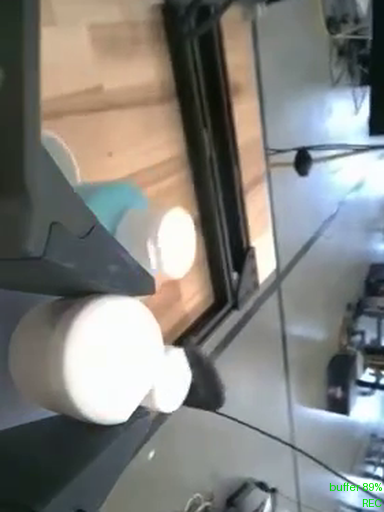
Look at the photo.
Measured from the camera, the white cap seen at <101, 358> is 8 cm away.
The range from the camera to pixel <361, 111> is 436 cm.
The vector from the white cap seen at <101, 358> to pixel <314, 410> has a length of 416 cm.
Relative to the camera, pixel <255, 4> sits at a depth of 54 cm.
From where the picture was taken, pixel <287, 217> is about 305 cm away.
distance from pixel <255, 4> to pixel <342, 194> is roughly 381 cm
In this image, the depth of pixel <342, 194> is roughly 412 cm.
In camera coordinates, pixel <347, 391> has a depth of 397 cm.
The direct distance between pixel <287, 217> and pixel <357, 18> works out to 178 cm.
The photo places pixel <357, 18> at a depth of 367 cm.
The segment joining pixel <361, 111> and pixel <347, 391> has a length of 261 cm.
